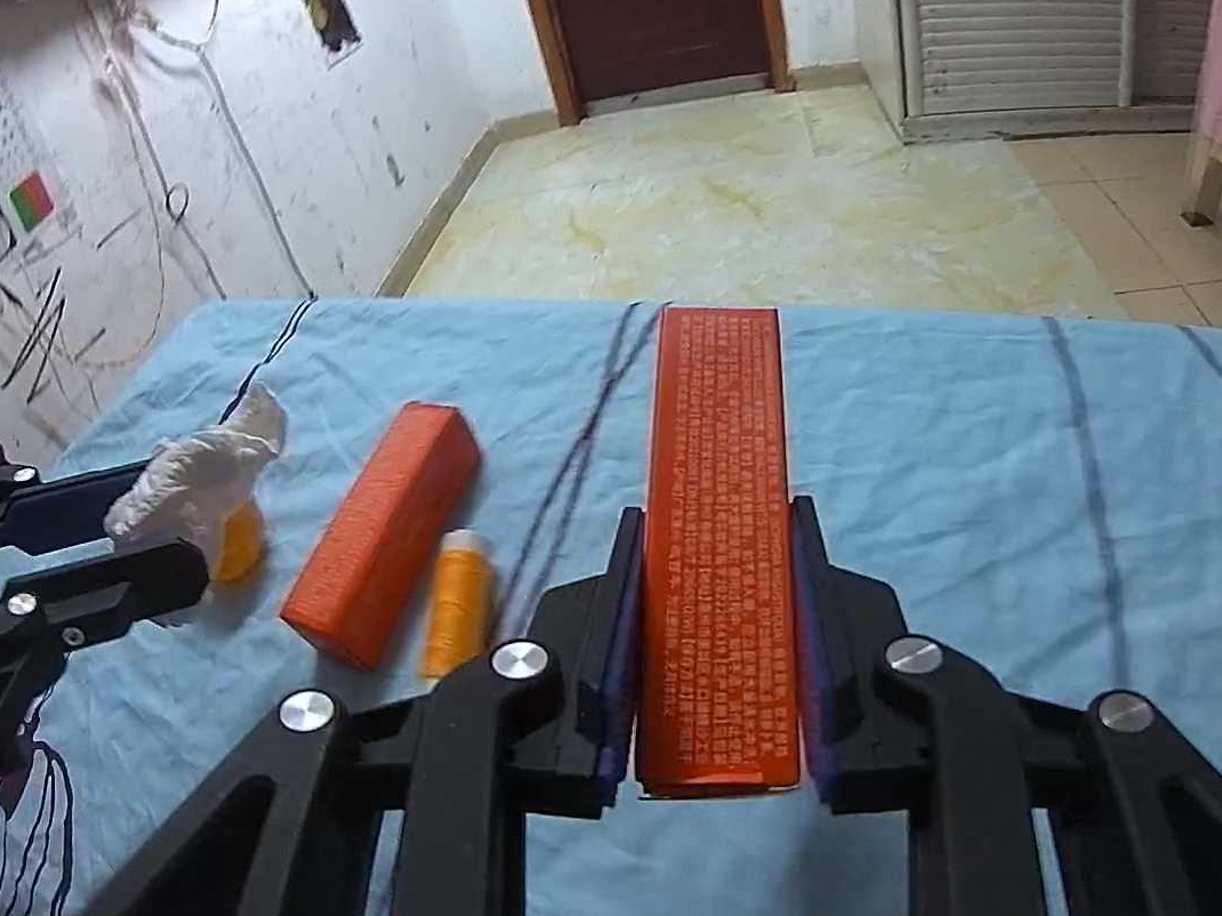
- estimated width of the long flat orange printed box near column 718, row 513: 0.9 inches
